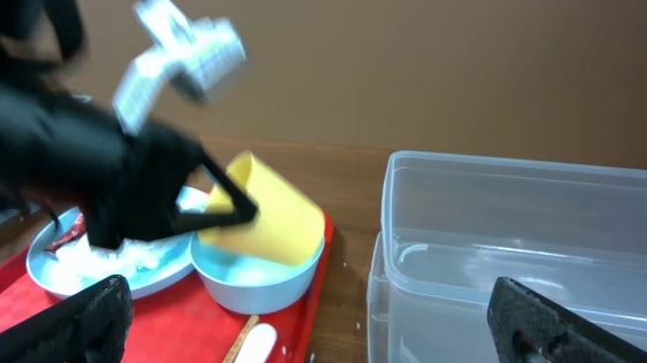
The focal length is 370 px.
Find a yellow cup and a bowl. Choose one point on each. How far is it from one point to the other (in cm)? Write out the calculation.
Yellow cup: pixel (282, 238), depth ≈ 30.5 cm
Bowl: pixel (256, 285), depth ≈ 29.3 cm
Difference in the image plane ≈ 3.9 cm
Depth difference = 30.5 - 29.3 = 1.2 cm
Straight-line distance = √(difference in the image plane² + depth difference²) = √(3.9² + 1.2²) = 4.1 cm
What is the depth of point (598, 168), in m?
0.336
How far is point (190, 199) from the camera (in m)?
0.449
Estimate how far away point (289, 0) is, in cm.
55.7
